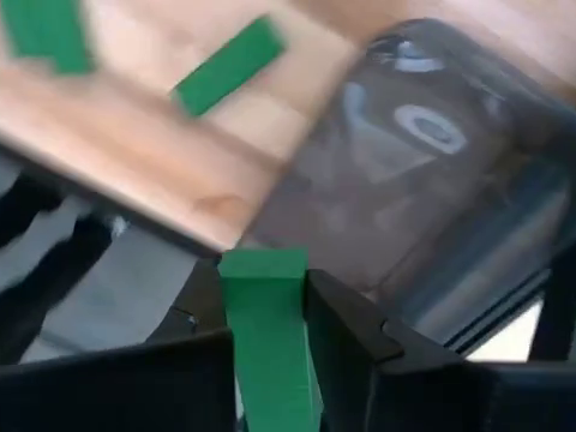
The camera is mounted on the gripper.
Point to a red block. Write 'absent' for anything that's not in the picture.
absent
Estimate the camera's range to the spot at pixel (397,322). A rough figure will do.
3 in
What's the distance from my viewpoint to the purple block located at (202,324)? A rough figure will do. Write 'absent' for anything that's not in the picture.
absent
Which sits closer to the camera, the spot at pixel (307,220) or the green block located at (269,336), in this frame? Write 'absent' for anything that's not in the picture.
the green block located at (269,336)
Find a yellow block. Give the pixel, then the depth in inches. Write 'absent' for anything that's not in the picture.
absent
